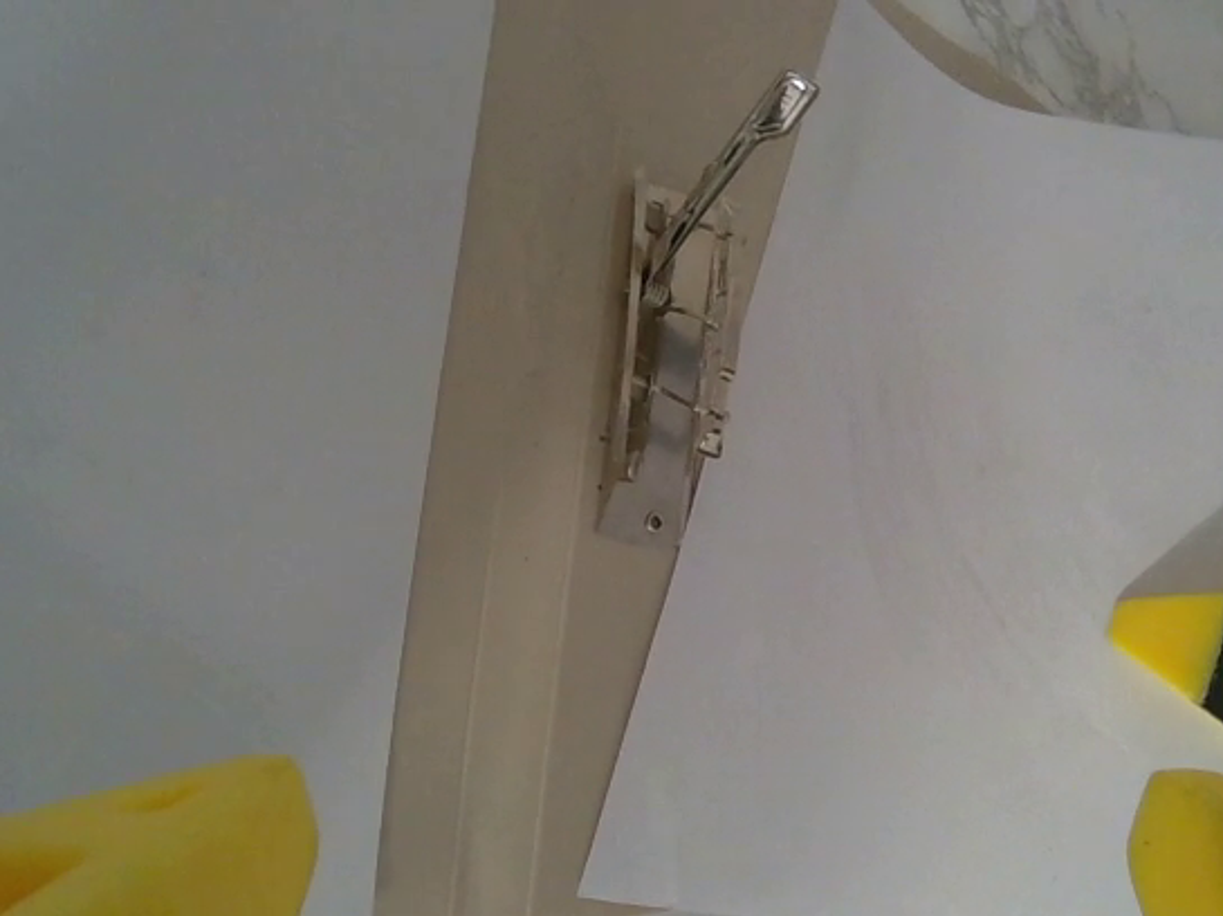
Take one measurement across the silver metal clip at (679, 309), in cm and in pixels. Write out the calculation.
Physical size ≈ 10.2 cm
Opposite edges: (619, 537), (723, 148)
Apparent size = √((723 - 619)² + (537 - 148)²) = 403 px
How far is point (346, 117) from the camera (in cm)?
19.9
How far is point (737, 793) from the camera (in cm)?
26.7
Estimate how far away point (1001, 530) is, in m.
0.347
